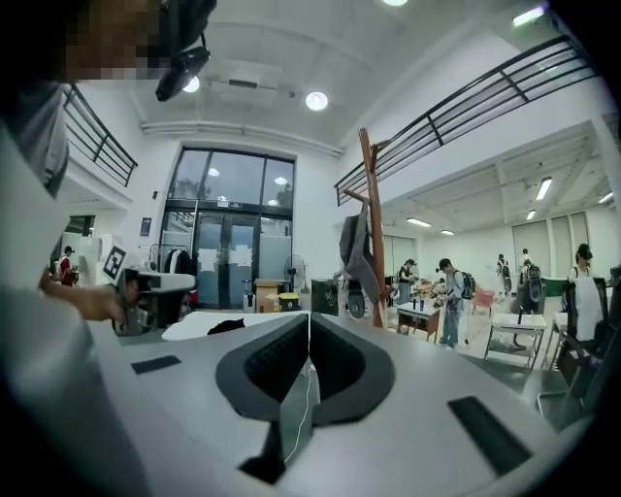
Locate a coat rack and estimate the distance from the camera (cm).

370,174, 43 cm

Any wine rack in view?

No

